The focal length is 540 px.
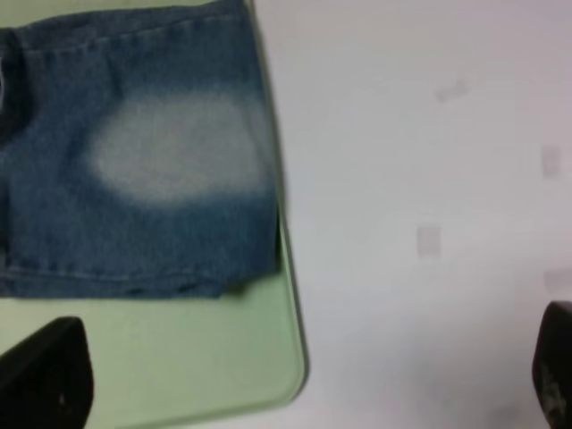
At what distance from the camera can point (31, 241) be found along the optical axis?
0.375m

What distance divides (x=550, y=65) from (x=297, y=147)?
0.644ft

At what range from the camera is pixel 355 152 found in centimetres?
39.0

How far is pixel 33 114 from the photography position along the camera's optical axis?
0.391 meters

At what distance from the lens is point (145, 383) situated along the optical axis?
363 millimetres

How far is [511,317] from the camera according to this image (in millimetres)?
376

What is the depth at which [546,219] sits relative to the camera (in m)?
0.385

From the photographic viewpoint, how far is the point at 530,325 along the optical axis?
0.375 m

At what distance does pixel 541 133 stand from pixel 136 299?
0.312 meters

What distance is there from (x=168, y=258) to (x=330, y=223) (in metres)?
0.115

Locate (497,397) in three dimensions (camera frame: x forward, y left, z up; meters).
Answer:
(0.369, -0.143, -0.126)

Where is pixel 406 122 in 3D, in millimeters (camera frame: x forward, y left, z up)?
(396, -88, 63)

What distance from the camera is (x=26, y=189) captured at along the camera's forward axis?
1.242ft

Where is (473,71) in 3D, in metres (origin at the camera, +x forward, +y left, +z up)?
(0.406, -0.139, 0.102)

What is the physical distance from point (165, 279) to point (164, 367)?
59 millimetres

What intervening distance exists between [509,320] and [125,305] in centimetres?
26.5

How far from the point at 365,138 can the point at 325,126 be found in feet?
0.100

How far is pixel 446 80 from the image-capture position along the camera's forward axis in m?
0.405
